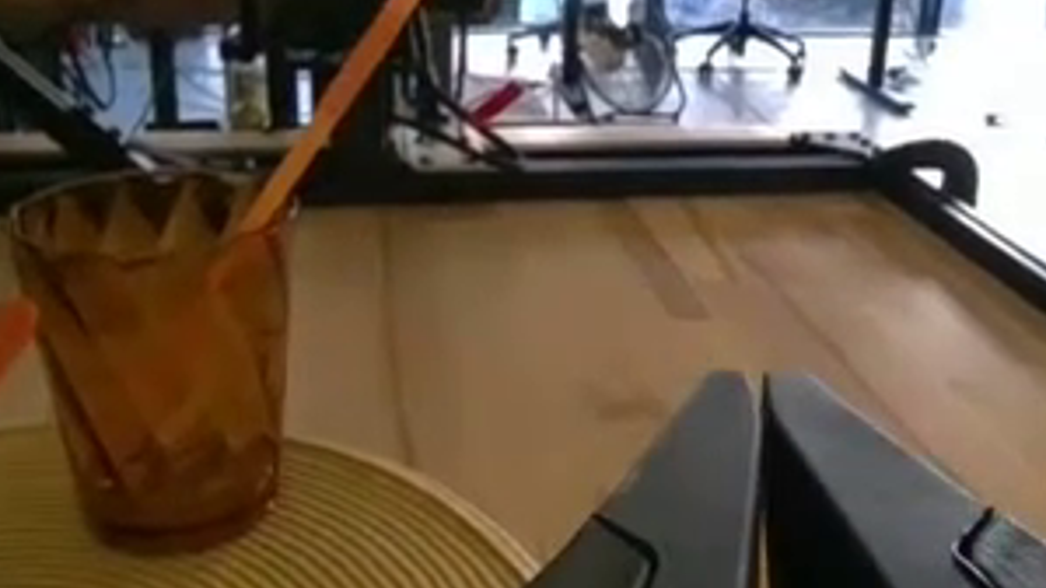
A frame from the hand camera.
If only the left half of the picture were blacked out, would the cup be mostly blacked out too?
yes
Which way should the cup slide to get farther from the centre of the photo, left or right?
left
